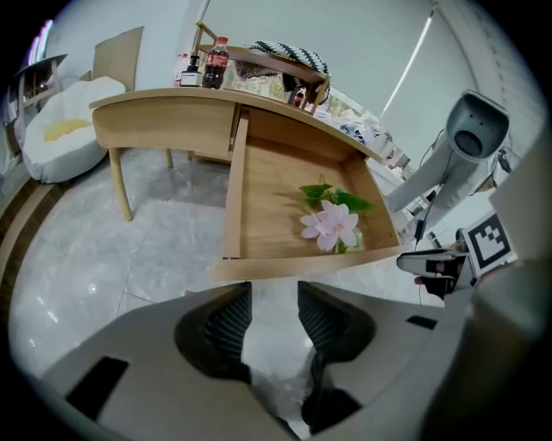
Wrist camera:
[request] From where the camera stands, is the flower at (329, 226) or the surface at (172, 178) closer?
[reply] The flower at (329, 226).
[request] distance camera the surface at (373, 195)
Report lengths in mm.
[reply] 283mm.
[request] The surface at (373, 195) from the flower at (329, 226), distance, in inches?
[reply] 8.1in.
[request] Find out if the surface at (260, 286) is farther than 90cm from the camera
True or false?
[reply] False.
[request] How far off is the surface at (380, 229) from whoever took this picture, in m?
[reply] 0.262m.
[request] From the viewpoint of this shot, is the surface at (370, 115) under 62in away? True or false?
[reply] True.
